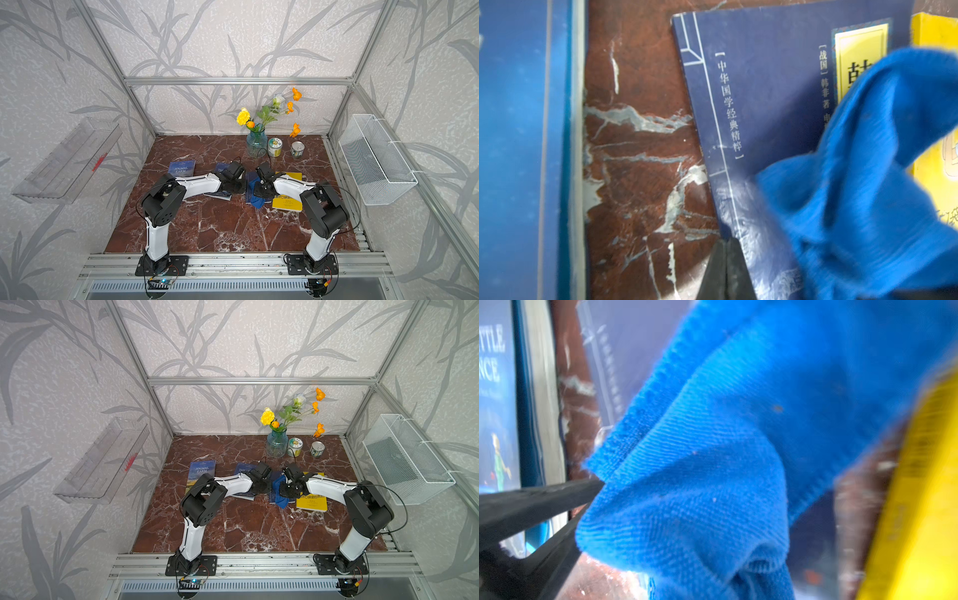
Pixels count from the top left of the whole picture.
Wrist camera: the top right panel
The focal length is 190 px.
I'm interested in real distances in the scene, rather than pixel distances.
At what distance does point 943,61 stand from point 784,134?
0.248ft

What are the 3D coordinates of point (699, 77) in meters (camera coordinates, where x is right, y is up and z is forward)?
(-0.009, 0.033, 0.091)

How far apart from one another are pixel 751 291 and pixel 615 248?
63mm

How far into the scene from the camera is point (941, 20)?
137 millimetres

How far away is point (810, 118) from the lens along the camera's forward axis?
106mm

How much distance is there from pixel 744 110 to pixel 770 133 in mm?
19

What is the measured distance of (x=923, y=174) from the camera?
0.466ft

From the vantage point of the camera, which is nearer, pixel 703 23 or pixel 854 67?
pixel 703 23

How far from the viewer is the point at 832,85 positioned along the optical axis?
0.352ft

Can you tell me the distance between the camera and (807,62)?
0.336 feet

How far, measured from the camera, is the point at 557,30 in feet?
0.202

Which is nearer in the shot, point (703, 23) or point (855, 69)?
point (703, 23)

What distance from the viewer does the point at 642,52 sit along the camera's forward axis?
8.4cm

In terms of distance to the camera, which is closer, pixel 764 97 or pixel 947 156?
pixel 764 97

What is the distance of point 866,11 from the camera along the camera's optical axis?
110mm

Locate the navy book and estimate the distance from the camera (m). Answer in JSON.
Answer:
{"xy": [765, 91], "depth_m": 0.099}

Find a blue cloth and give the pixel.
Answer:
(878, 178)

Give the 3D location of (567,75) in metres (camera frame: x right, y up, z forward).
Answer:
(-0.051, 0.024, 0.065)
